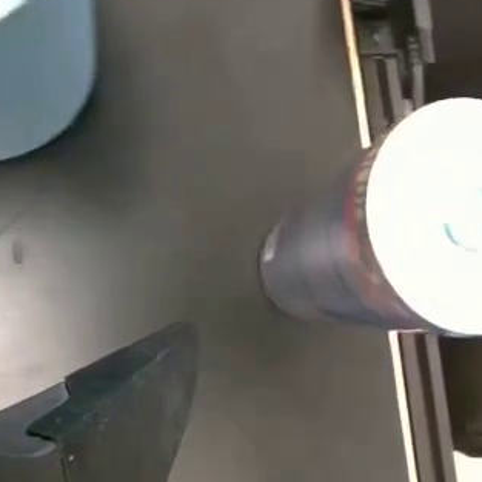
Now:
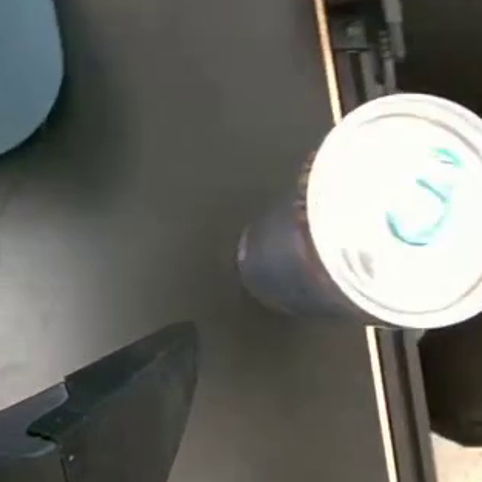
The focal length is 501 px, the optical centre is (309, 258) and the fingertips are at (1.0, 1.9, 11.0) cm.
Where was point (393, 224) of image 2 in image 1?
[448, 228]
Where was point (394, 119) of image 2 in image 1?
[453, 125]
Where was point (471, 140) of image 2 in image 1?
out of view
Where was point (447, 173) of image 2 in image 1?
out of view
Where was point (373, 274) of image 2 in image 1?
[423, 276]
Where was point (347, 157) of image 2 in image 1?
[406, 161]
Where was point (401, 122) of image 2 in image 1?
[458, 128]
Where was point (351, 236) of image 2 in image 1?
[407, 239]
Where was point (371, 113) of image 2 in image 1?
[431, 118]
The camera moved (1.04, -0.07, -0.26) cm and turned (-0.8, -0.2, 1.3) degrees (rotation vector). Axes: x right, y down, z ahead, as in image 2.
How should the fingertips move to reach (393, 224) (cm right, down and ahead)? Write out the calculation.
Match in image 1: (448, 228)
Lens distortion: small
Without the rotation = (448, 228) rotated by (0.8, 0.2, -1.3) degrees = (449, 218)
Parallax in x = 449 - 393 = 56 px
Pixels from centre = 449 - 309 = 140 px
Depth = (focal length * move right - pixels from centre * move ahead) / parallax = (501 * 1.04 - 140 * (-0.26)) / 56 = (521.04 - (-36.4)) / 56 = 557.44 / 56 = 10.0 cm
Right of the camera = (x - centre x) * depth / focal length = (393 - 309) * 10.0 / 501 = 1.7 cm
Down from the camera = (y - centre y) * depth / focal length = (224 - 258) * 10.0 / 501 = -0.7 cm
Offset = (right, down, depth) - fingertips = (1.7, -0.7, 10.0) - (1.0, 1.9, 11.0) = (0.7, -2.6, -1.0) cm
Would the fingertips close on that exact spot? no
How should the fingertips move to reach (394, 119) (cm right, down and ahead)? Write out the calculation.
Match in image 1: (453, 125)
Lens distortion: small
Without the rotation = (453, 125) rotated by (0.8, 0.2, -1.3) degrees = (452, 114)
Parallax in x = 452 - 394 = 58 px
Pixels from centre = 452 - 309 = 143 px
Depth = (focal length * move right - pixels from centre * move ahead) / parallax = (501 * 1.04 - 143 * (-0.26)) / 58 = (521.04 - (-37.18)) / 58 = 558.22 / 58 = 9.6 cm
Right of the camera = (x - centre x) * depth / focal length = (394 - 309) * 9.6 / 501 = 1.6 cm
Down from the camera = (y - centre y) * depth / focal length = (119 - 258) * 9.6 / 501 = -2.7 cm
Offset = (right, down, depth) - fingertips = (1.6, -2.7, 9.6) - (1.0, 1.9, 11.0) = (0.6, -4.6, -1.4) cm
Would the fingertips close on that exact spot? no
